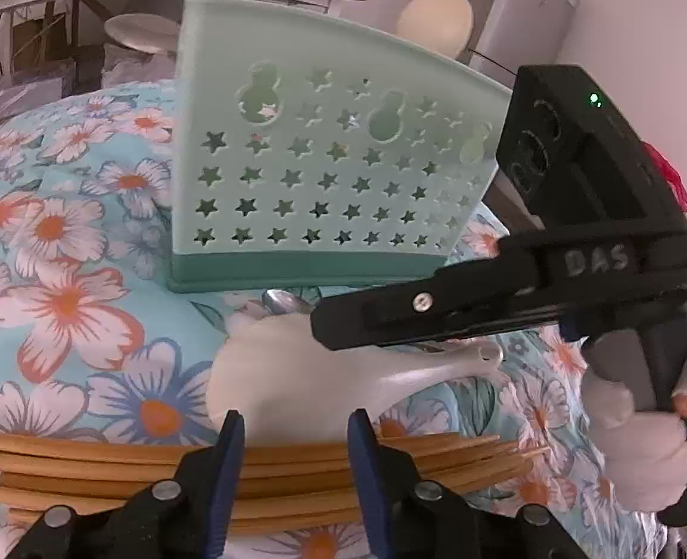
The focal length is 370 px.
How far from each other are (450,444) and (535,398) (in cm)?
8.5

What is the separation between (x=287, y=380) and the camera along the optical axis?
0.444ft

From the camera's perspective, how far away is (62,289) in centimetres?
13.0

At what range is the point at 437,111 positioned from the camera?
16.1 cm

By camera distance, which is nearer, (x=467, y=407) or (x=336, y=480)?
(x=336, y=480)

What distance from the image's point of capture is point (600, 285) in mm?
81

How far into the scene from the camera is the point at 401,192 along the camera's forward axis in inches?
7.48

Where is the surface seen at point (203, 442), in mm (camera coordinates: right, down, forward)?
(-50, 58, 115)

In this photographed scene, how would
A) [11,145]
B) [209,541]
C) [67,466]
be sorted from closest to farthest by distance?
[209,541]
[67,466]
[11,145]

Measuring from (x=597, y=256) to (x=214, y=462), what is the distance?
0.116m

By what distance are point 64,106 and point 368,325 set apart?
0.401 meters

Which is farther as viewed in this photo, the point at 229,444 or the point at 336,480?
the point at 336,480

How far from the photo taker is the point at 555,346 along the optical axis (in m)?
0.248

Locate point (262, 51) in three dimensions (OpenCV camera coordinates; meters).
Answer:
(-0.026, -0.087, 0.116)

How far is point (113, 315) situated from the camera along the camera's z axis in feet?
0.436

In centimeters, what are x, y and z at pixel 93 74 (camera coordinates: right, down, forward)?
(-86.8, -81.3, 97.0)

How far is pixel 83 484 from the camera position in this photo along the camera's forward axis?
0.085m

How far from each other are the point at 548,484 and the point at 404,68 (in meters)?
0.216

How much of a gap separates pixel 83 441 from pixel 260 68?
0.151 meters

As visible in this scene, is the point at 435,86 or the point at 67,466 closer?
the point at 67,466

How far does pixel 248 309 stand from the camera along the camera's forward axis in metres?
0.170

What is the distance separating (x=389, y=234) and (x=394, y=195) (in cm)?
2.5

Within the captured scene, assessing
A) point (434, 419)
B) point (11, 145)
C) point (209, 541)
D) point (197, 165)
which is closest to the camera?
point (209, 541)
